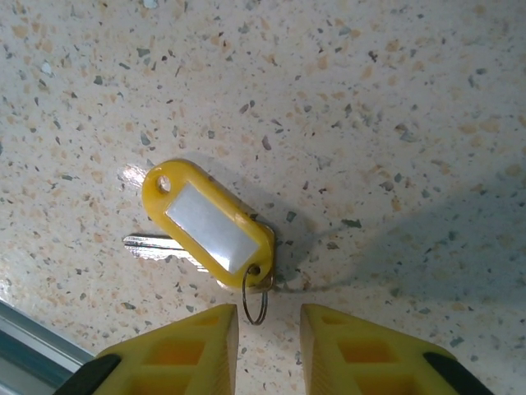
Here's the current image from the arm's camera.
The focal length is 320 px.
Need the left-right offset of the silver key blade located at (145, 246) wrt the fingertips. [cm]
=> From here, 4.2 cm left.
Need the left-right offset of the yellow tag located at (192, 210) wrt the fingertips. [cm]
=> From here, 2.4 cm left.
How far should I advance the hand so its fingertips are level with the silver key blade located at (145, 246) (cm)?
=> The silver key blade located at (145, 246): 2.3 cm.
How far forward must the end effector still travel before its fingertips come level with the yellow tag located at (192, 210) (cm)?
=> 2.1 cm from the fingertips.
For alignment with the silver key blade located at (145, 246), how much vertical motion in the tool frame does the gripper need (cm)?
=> Move 1.0 cm up.
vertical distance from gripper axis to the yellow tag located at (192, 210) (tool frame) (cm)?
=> Just 2.5 cm up.
